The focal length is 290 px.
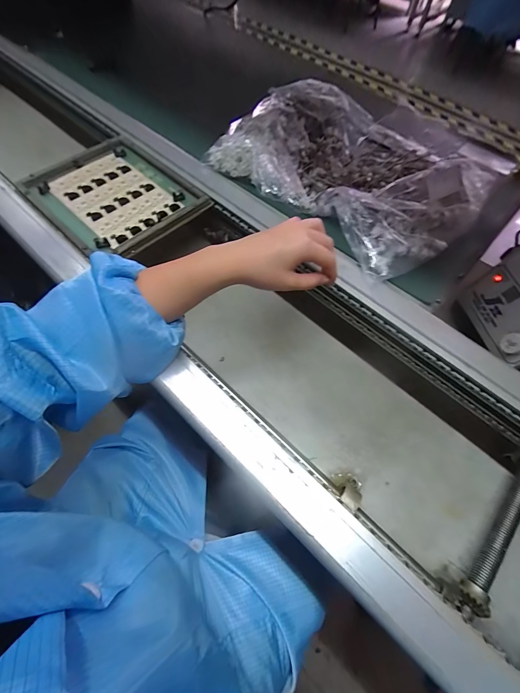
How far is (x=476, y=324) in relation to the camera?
43.3 cm

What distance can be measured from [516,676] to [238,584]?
294 mm

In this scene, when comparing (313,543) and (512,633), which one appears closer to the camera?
(313,543)

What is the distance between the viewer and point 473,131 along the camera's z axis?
6.073 ft

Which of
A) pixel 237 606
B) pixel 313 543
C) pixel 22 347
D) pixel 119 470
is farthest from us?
pixel 119 470

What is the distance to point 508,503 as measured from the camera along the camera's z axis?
33.5cm

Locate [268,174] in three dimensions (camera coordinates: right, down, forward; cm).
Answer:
(1.3, -26.6, 45.6)

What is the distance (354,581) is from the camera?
23.8 cm

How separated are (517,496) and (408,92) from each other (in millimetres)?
2728

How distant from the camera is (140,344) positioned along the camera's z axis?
292mm

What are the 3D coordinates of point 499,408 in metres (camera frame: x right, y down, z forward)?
(0.279, 0.073, 0.326)

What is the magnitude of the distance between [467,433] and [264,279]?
14.43 inches

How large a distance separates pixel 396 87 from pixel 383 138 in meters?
2.201

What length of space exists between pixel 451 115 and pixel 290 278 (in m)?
2.495

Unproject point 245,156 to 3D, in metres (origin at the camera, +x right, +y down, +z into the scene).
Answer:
(-0.022, -0.300, 0.467)

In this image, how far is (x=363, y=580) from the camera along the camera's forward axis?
0.784 feet

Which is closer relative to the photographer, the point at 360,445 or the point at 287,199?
the point at 360,445

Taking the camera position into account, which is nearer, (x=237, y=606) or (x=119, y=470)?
(x=237, y=606)

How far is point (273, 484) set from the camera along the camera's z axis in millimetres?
273

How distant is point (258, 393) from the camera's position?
0.433 metres

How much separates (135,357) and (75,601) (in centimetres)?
19.7

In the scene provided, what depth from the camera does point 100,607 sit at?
0.226m

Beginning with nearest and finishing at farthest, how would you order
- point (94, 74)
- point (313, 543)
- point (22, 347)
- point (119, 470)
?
point (313, 543) < point (22, 347) < point (119, 470) < point (94, 74)
